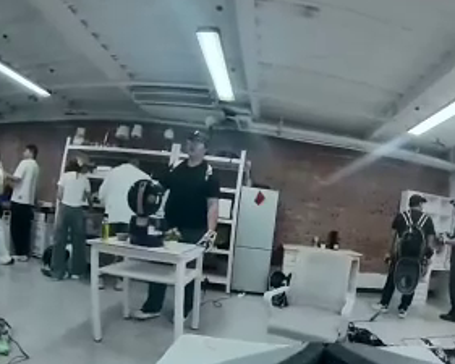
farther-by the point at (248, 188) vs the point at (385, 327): 5 ft
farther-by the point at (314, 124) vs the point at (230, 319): 5 ft
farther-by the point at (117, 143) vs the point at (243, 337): 7 ft
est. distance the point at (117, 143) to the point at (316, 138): 10 ft
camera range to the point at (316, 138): 12 ft
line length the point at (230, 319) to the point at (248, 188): 6 ft
